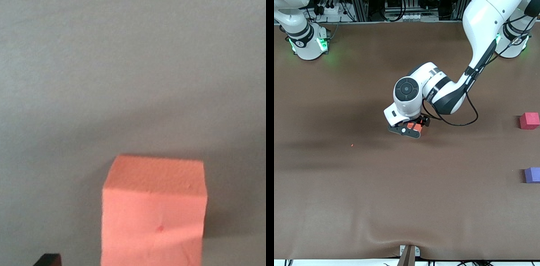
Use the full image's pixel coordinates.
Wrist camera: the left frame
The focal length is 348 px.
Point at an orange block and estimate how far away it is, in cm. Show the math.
Location: (154, 223)
Opposite edges: (101, 220), (204, 227)
Size in the image = √((204 − 101)² + (227 − 220)²) = 103 px
Real size ≈ 5.6 cm
Depth = focal length × real size / size in the image = 348 × 5.6 / 103 = 18.9 cm
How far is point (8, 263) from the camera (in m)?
0.263
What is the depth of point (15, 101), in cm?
22.8
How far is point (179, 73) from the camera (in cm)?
22.3
